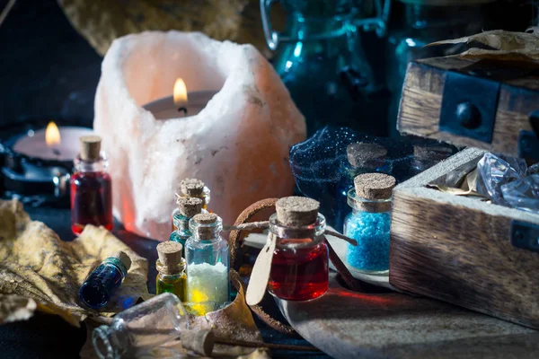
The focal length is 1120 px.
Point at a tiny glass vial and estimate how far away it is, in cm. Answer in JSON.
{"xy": [298, 250], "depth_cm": 42.1}
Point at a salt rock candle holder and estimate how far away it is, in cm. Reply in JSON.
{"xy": [198, 139], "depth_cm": 48.4}
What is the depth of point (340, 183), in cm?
47.6
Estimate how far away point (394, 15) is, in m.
0.59
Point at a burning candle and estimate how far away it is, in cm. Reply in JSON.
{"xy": [52, 143], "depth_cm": 56.9}
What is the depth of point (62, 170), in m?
0.54
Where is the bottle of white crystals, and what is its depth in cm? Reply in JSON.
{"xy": [207, 263], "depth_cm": 44.1}
